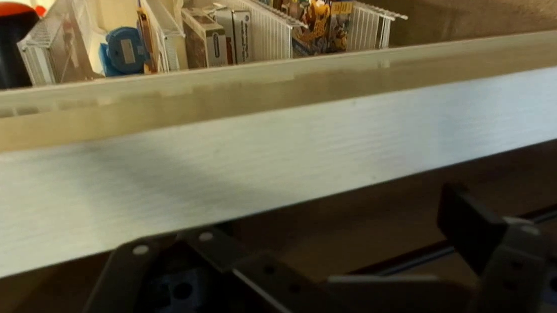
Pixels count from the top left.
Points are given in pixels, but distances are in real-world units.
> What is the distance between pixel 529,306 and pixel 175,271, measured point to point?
90 mm
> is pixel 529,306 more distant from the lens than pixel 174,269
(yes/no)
no
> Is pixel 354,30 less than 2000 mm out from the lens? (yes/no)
yes
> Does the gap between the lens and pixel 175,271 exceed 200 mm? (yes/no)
no
